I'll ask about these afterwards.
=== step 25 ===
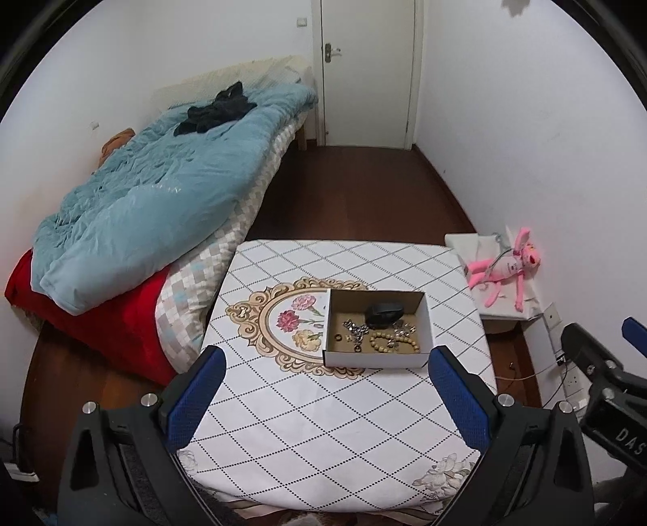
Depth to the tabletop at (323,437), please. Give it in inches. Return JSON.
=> {"result_in": 12.9}
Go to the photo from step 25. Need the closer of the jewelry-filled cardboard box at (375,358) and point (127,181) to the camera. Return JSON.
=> {"result": "jewelry-filled cardboard box at (375,358)"}
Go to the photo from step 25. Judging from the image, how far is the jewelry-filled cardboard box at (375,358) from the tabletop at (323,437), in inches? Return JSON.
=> {"result_in": 6.0}
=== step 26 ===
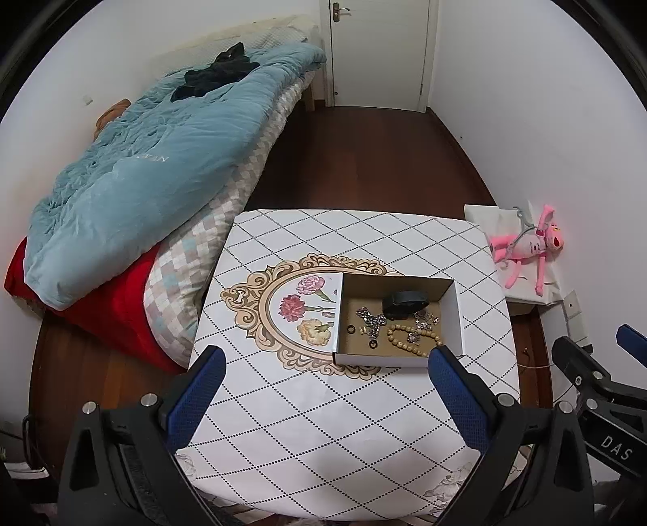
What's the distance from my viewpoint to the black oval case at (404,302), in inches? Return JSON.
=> {"result_in": 13.8}
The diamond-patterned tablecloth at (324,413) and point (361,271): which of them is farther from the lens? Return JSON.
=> {"result": "point (361,271)"}
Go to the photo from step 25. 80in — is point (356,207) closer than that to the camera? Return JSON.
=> {"result": true}
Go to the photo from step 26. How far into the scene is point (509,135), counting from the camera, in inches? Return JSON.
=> {"result_in": 31.6}
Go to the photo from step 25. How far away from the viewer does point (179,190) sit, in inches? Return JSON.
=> {"result_in": 20.3}
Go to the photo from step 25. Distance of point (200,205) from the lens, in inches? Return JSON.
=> {"result_in": 21.3}
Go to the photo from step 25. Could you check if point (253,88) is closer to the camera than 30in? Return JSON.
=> {"result": false}
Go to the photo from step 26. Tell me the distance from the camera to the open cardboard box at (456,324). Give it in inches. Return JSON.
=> {"result_in": 12.5}
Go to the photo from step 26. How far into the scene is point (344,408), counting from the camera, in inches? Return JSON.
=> {"result_in": 12.5}
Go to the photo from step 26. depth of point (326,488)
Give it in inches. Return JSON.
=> {"result_in": 10.0}
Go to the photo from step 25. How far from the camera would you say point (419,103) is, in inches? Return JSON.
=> {"result_in": 69.8}
